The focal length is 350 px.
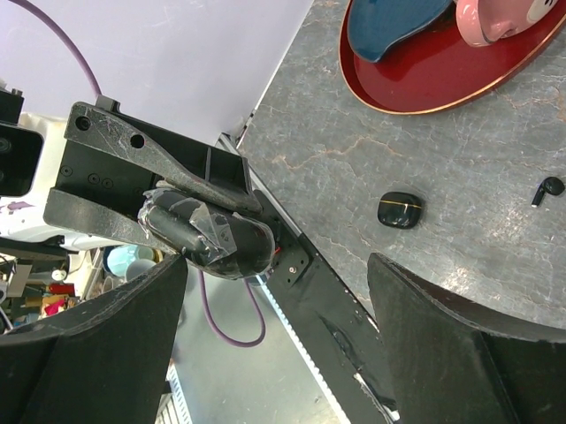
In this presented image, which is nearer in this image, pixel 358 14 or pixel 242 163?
pixel 242 163

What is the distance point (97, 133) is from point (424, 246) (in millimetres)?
357

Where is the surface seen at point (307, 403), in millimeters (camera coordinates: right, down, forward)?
(37, 273, 491)

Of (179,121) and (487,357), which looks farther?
(179,121)

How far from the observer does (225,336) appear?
0.480 metres

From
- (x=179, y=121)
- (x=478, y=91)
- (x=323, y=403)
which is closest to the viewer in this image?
(x=478, y=91)

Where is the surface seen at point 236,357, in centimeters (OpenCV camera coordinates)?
(-8.1, 26.2, 62.5)

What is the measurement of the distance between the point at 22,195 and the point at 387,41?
444mm

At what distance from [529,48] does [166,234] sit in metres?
0.408

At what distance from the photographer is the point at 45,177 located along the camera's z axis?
214mm

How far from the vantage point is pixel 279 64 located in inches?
26.74

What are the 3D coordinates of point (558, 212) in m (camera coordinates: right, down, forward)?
(0.258, 0.000, 0.318)

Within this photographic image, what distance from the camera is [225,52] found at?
2.242ft

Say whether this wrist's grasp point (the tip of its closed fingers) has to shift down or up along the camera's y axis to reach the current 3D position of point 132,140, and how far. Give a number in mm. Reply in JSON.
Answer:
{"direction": "up", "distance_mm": 59}

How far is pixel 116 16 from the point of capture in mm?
568

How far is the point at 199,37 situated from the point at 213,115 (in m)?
0.160

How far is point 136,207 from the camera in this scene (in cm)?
21.4

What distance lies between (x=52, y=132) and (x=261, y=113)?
0.517 metres

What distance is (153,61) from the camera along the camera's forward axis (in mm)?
635

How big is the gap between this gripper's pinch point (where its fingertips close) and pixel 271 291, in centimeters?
44.9

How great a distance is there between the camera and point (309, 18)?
0.631 m

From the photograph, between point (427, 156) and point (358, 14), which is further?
point (358, 14)

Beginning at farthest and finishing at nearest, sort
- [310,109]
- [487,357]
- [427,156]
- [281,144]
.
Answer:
[281,144], [310,109], [427,156], [487,357]

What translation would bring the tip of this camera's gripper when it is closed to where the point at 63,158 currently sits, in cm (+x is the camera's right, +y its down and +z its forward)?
(-12.4, -5.2, 4.8)

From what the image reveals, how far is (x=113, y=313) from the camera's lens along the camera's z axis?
3.34 inches

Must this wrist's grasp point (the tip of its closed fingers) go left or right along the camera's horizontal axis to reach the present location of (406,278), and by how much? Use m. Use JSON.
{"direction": "right", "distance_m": 0.042}
